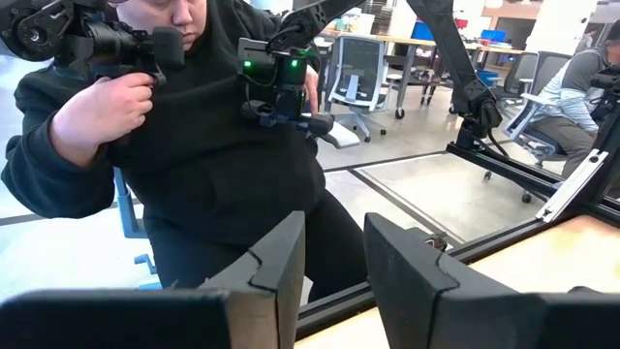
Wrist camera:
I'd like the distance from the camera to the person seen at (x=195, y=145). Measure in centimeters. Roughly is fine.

Roughly 44 cm

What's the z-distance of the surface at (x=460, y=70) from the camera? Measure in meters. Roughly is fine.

Roughly 0.67 m

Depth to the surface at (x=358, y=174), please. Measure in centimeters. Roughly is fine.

Roughly 254 cm

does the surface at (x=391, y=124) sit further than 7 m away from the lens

No

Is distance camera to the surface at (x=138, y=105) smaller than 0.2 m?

No

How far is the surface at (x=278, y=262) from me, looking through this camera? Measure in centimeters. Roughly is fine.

Roughly 7 cm

